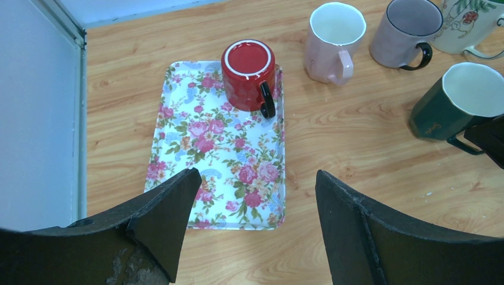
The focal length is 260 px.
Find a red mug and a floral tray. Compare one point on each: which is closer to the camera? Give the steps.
Red mug: at (247, 60), depth ≈ 38.3 cm
Floral tray: at (217, 139), depth ≈ 42.9 cm
Comparison: 38.3 < 42.9
Answer: red mug
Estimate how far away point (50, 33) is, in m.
0.495
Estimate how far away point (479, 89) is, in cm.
34.2
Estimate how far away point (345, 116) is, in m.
0.442
